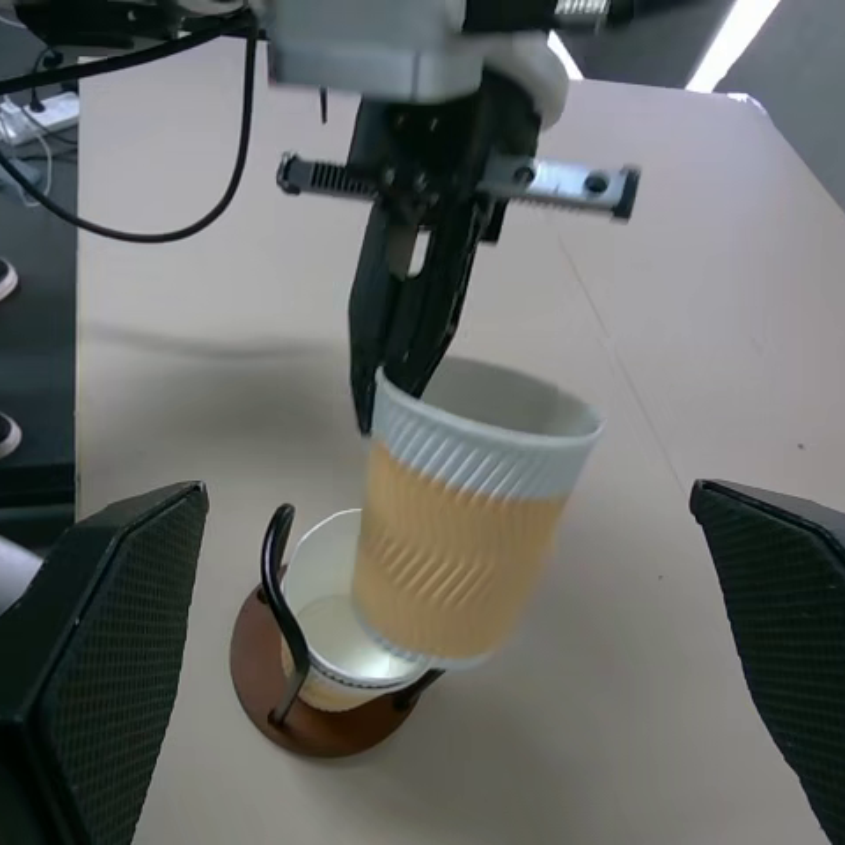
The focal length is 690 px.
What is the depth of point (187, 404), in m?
0.435
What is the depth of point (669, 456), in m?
0.497
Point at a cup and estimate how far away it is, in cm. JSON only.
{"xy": [477, 462], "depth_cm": 18.7}
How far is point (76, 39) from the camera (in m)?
0.244
